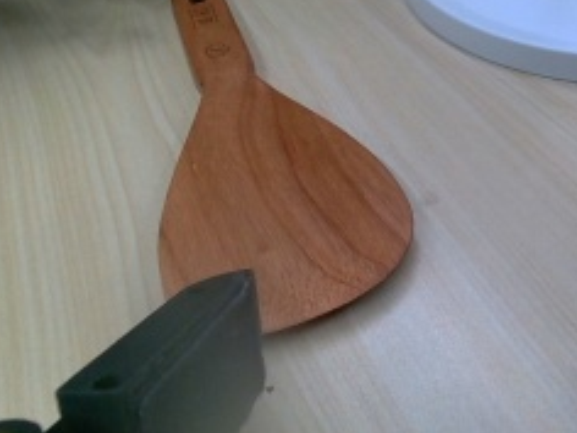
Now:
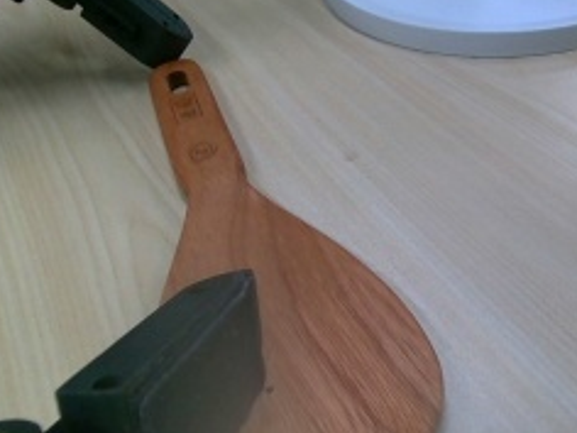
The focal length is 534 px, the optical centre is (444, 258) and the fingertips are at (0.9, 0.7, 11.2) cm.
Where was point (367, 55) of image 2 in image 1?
[453, 69]
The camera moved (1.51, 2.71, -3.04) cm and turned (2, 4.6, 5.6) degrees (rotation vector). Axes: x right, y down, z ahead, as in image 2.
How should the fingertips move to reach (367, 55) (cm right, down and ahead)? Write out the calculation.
Match in image 1: (453, 69)
Lens distortion: small
With the camera's turn undone = (453, 69) rotated by (-2, -4.6, -5.6) degrees = (393, 91)
Shift in y = 91 - 55 = 36 px
Pixels from centre = 91 - 258 = -167 px
Depth = (focal length * move down - pixels from centre * move ahead) / shift = (534 * 2.71 - (-167) * (-3.04)) / 36 = (1447.14 - 507.68) / 36 = 939.46 / 36 = 26.1 cm
Right of the camera = (x - centre x) * depth / focal length = (367 - 444) * 26.1 / 534 = -3.8 cm
Down from the camera = (y - centre y) * depth / focal length = (55 - 258) * 26.1 / 534 = -9.9 cm
From the fingertips = (right, down, depth) - fingertips = (-3.8, -9.9, 26.1) - (0.9, 0.7, 11.2) = (-4.7, -10.6, 14.9) cm
Between the fingers? no
